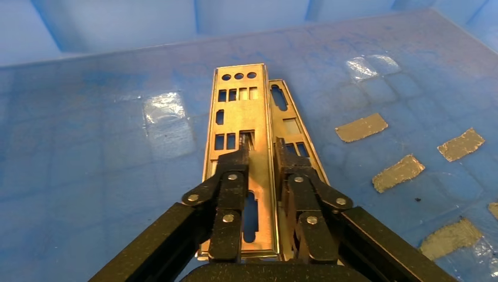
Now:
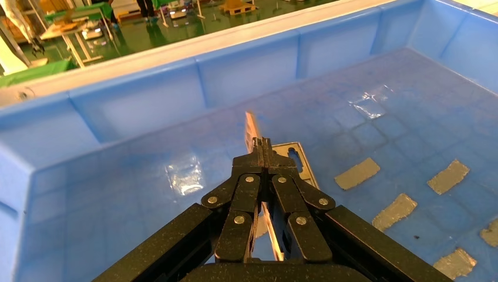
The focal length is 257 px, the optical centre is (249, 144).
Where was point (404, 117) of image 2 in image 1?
[420, 78]
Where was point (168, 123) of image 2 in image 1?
[149, 43]
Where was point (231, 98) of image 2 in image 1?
[228, 28]
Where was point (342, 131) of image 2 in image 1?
[350, 82]
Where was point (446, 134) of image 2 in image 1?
[463, 101]
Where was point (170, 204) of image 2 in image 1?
[138, 130]
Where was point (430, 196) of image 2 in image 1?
[439, 162]
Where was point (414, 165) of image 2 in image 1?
[425, 128]
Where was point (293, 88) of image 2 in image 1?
[300, 30]
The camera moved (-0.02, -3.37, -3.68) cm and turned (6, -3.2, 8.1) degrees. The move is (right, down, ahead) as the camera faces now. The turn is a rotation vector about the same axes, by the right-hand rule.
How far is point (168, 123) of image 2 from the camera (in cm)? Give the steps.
Match in image 1: (149, 43)
Lens distortion: small
Without the rotation = (149, 43) rotated by (-6, 3.2, -8.1) degrees = (157, 88)
Shift in y = 88 - 123 = -35 px
Pixels from centre = 88 - 144 = -56 px
Depth = (focal length * move down - pixels from centre * move ahead) / shift = (257 * (-3.37) - (-56) * (-3.68)) / (-35) = (-866.09 - 206.08) / (-35) = -1072.17 / (-35) = 30.6 cm
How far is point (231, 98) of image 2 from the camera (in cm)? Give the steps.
Match in image 1: (228, 28)
Lens distortion: small
Without the rotation = (228, 28) rotated by (-6, 3.2, -8.1) degrees = (229, 62)
Shift in y = 62 - 98 = -36 px
Pixels from centre = 62 - 144 = -82 px
Depth = (focal length * move down - pixels from centre * move ahead) / shift = (257 * (-3.37) - (-82) * (-3.68)) / (-36) = (-866.09 - 301.76) / (-36) = -1167.85 / (-36) = 32.4 cm
